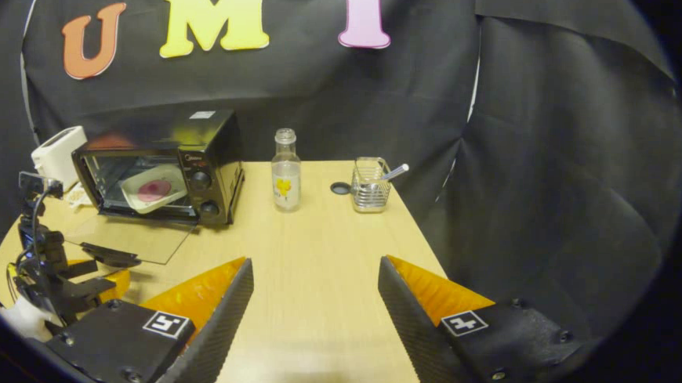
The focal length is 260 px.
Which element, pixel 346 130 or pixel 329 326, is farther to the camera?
pixel 346 130

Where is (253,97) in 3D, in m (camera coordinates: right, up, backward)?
(-0.264, 0.325, -0.683)

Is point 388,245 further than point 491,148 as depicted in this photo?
No

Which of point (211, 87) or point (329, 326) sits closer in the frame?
point (329, 326)

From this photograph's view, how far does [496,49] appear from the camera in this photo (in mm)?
613

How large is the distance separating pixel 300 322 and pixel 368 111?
0.707 metres

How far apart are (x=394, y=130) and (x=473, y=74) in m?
0.415

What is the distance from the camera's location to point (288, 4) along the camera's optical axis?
0.528 metres

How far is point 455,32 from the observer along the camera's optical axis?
650 mm

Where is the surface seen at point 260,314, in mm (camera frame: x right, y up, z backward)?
(-110, -210, -315)

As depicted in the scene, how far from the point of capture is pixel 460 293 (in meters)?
0.102

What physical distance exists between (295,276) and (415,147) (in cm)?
70.5

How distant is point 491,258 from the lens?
801 mm

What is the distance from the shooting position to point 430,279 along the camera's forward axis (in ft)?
0.390

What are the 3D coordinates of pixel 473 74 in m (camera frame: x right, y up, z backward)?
(0.522, 0.477, -0.752)

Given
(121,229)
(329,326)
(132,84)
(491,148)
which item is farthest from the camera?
(491,148)

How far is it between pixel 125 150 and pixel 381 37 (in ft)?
2.510

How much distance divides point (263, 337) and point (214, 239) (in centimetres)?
24.0

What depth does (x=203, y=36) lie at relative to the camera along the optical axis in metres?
0.529

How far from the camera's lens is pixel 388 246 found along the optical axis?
0.467 metres

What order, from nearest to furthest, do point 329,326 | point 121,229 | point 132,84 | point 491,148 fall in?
point 329,326 < point 121,229 < point 132,84 < point 491,148

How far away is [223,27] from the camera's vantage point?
52.9cm

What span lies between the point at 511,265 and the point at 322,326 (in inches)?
29.51
